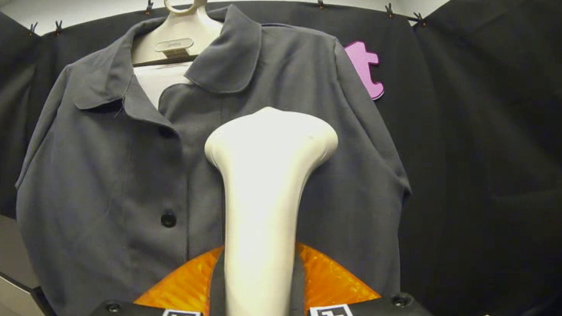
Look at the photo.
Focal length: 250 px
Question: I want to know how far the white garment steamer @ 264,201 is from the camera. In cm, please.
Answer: That's 12.9 cm.

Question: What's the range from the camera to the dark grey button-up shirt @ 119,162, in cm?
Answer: Roughly 21.4 cm from the viewpoint.

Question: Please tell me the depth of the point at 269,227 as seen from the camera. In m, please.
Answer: The camera is 0.120 m from the point at 269,227.

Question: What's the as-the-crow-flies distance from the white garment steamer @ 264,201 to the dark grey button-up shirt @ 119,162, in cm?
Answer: Somewhere around 17.4 cm.

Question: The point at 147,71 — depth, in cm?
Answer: 24.1 cm or so.

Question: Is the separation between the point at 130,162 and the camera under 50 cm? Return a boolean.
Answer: true

